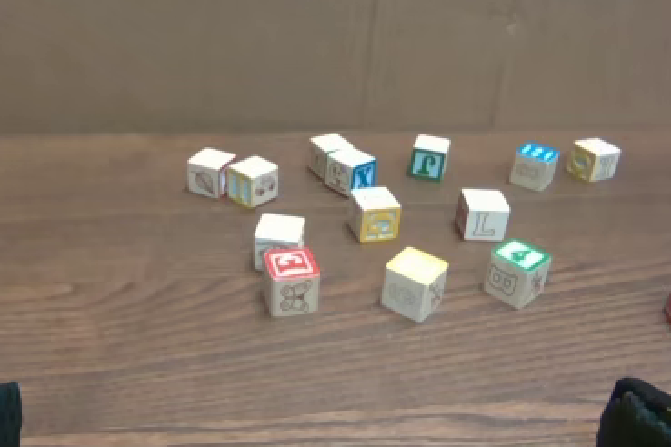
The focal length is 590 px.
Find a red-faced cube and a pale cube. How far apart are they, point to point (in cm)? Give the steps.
Red-faced cube: pixel (290, 264), depth ≈ 36.7 cm
Pale cube: pixel (520, 262), depth ≈ 37.8 cm
Difference across the image ≈ 14.8 cm
Depth difference = 37.8 − 36.7 = 1.1 cm
Distance = √(difference across the image² + depth difference²) = √(14.8² + 1.1²) = 14.8 cm
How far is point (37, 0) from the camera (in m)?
0.56
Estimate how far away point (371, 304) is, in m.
0.38
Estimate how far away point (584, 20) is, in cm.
61.2
